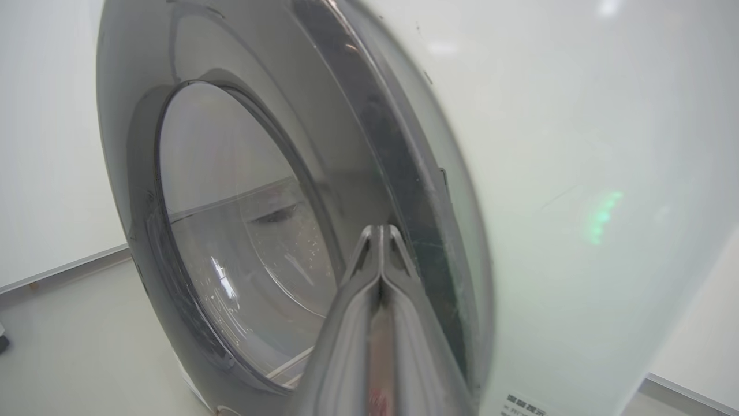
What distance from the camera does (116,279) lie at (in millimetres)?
806

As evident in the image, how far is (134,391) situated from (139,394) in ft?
0.045

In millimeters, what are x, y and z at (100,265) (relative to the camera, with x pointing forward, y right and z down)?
(848, -826, 182)

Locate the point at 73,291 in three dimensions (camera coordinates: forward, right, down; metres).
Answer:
(0.743, -0.809, 0.234)

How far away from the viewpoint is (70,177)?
70.8 centimetres

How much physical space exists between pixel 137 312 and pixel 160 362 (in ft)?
0.620

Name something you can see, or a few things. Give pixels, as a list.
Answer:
- door [242,231]

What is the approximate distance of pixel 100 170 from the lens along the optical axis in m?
0.763

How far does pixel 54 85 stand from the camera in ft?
2.024

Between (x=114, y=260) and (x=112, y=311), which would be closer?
(x=112, y=311)

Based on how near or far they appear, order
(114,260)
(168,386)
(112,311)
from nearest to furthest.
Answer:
(168,386) < (112,311) < (114,260)

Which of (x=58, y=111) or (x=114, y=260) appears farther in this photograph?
(x=114, y=260)

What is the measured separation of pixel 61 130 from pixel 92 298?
17.31 inches

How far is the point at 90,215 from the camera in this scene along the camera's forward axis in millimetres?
784

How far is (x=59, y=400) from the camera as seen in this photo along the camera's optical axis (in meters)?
0.497

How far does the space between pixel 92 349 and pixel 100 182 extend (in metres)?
0.447

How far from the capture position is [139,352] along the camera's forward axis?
61.6 centimetres

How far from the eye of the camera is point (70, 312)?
680mm
